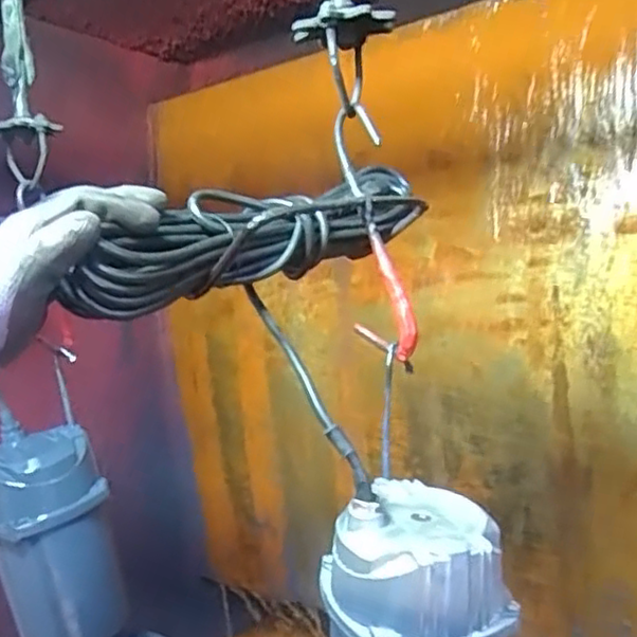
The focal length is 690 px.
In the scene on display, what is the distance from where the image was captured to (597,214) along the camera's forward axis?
3.728 ft

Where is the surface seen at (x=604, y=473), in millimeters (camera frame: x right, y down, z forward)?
(478, 260, 1157)

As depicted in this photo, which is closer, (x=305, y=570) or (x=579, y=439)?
(x=579, y=439)

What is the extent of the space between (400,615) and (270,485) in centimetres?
115.0

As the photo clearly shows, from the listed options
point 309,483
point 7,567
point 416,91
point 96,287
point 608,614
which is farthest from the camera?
point 309,483

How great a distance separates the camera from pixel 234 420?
5.279 ft

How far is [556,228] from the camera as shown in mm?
1173

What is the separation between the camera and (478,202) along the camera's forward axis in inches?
48.82

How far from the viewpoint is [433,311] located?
1.312 metres

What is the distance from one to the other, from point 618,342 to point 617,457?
0.191m

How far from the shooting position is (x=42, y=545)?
0.714 meters

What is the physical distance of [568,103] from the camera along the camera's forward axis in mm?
1179

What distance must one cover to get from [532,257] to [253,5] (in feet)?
2.592

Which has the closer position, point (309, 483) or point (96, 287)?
point (96, 287)

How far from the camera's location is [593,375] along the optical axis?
115.5cm

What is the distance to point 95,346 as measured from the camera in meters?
1.710

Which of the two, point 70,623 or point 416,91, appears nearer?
point 70,623

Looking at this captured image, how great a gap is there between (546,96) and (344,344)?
23.36 inches

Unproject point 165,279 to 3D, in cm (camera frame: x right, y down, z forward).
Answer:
(-10.2, -2.5, 46.0)

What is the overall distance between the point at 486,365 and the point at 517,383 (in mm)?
64

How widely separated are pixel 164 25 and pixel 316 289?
2.279 feet

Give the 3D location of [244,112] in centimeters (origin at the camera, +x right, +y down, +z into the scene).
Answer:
(-17.3, -47.9, 163.1)

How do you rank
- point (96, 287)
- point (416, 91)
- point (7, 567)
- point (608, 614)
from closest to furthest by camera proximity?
point (96, 287) → point (7, 567) → point (608, 614) → point (416, 91)
